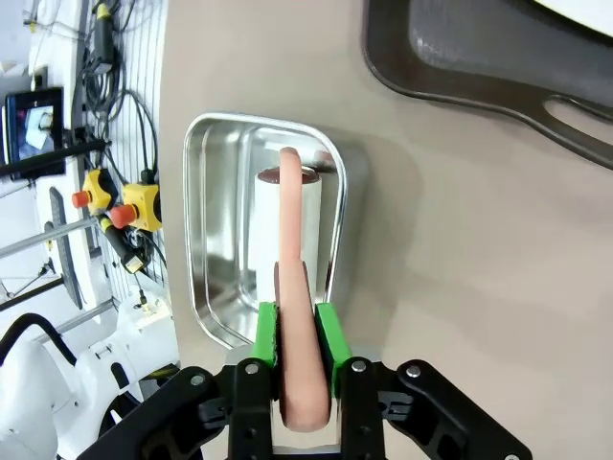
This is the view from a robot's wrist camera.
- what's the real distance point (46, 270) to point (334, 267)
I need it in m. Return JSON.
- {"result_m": 1.503}
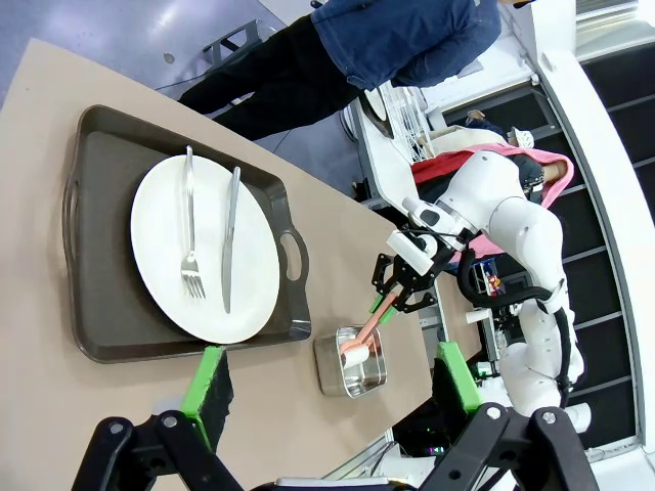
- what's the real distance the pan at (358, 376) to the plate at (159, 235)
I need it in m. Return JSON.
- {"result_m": 0.501}
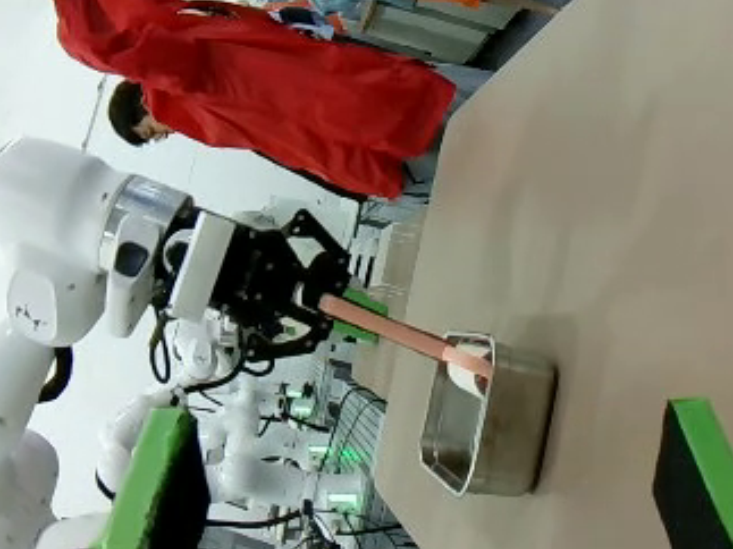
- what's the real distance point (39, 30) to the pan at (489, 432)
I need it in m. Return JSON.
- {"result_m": 4.517}
